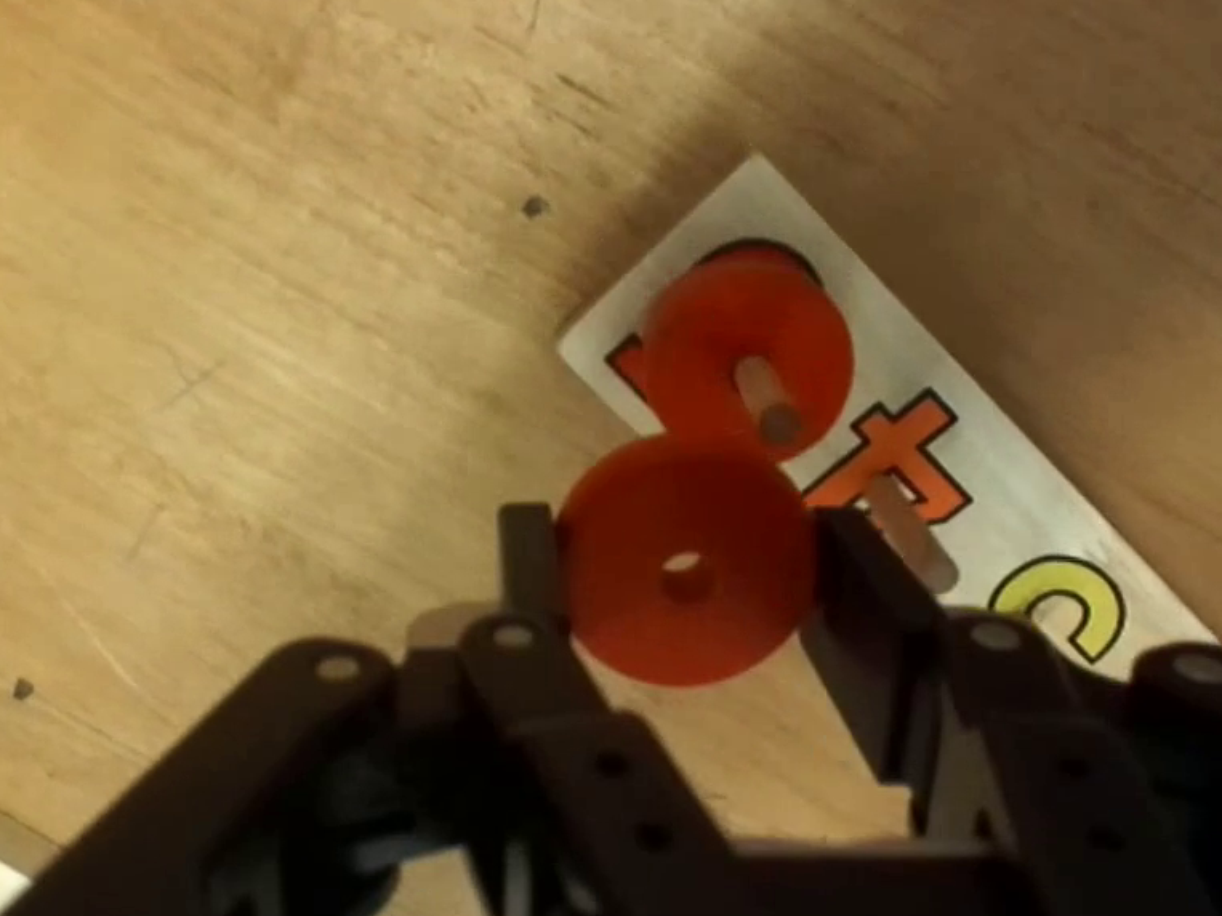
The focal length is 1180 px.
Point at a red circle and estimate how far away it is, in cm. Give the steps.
Position in the image: (678, 617)
Edges: (687, 439), (687, 686)
Size in the image = 686 - 439 = 247 px
Actual size ≈ 3.4 cm
Distance = focal length × actual size / size in the image = 1180 × 3.4 / 247 = 16.2 cm
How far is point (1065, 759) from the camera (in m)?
0.098
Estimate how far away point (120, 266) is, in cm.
24.6
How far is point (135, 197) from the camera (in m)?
0.241
